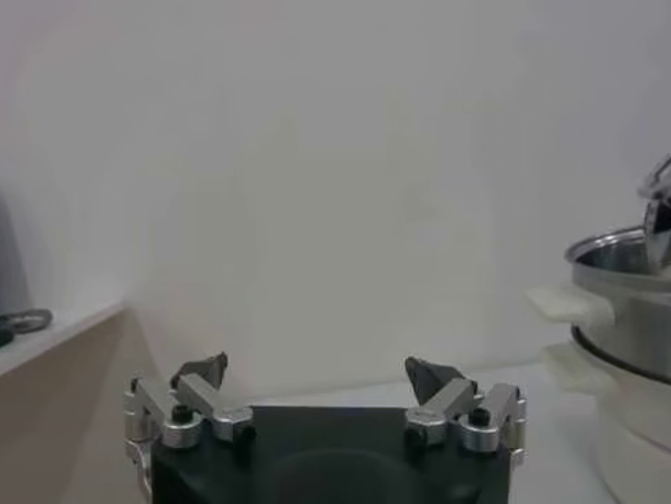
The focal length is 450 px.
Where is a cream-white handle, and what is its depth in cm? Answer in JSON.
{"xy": [564, 303], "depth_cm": 35.8}
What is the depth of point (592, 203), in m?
0.656
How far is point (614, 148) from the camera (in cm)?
64.3
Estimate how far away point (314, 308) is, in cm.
73.1
